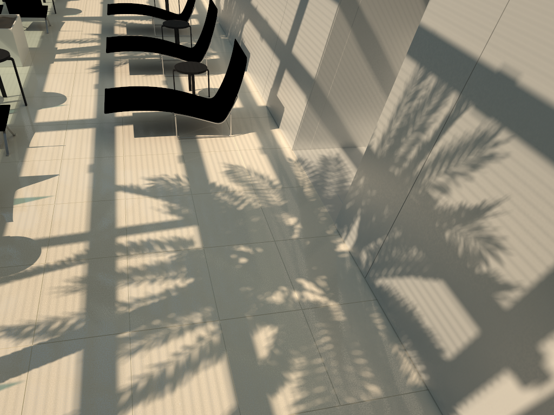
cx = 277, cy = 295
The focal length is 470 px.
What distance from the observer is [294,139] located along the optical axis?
707 centimetres

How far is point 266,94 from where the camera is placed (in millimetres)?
8334

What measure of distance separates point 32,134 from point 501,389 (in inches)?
277

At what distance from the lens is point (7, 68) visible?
879 cm

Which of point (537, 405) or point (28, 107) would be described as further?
point (28, 107)

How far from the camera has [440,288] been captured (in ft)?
13.0

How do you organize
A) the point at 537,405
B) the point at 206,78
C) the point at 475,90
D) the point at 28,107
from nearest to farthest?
the point at 537,405 → the point at 475,90 → the point at 28,107 → the point at 206,78

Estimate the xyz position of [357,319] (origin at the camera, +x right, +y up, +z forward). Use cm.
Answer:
(79, -23, 462)

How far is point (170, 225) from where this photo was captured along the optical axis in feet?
18.2

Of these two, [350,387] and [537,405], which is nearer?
[537,405]

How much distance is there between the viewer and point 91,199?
583 centimetres

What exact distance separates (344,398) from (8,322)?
308 cm

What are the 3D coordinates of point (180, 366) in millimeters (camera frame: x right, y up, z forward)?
(-826, -616, 4059)

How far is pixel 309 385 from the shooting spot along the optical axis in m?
4.01

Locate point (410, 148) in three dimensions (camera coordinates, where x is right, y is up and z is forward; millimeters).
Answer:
(1254, 1377, 4417)

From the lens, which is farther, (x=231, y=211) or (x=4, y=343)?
(x=231, y=211)

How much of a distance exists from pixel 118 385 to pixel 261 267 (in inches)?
77.3

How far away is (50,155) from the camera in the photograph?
655 centimetres

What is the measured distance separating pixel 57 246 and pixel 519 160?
448cm

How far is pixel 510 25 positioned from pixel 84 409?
428 cm

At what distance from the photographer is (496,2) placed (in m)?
3.53

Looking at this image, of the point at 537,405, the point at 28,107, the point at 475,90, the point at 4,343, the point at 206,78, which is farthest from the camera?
the point at 206,78

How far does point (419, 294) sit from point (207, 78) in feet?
22.9
